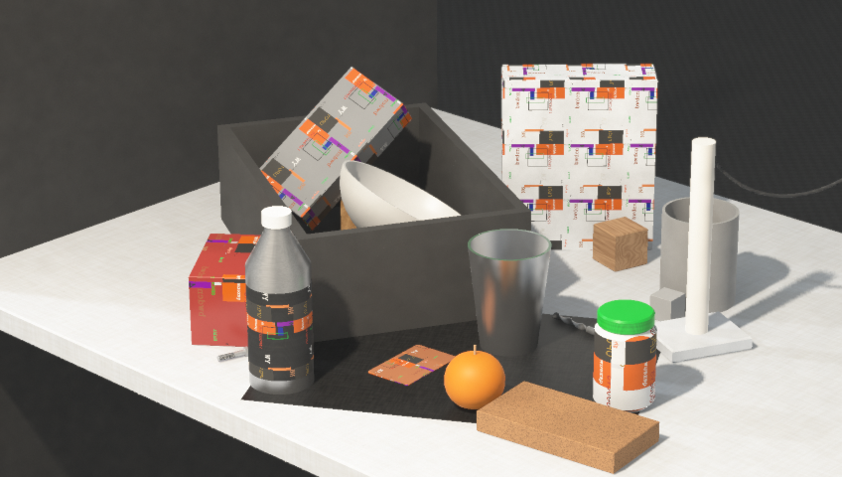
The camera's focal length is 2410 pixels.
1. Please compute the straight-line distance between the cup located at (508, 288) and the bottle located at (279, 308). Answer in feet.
0.8 feet
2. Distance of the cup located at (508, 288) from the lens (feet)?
8.2 feet
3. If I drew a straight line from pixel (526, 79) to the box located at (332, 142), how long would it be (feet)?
0.8 feet
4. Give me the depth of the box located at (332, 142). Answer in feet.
9.2 feet
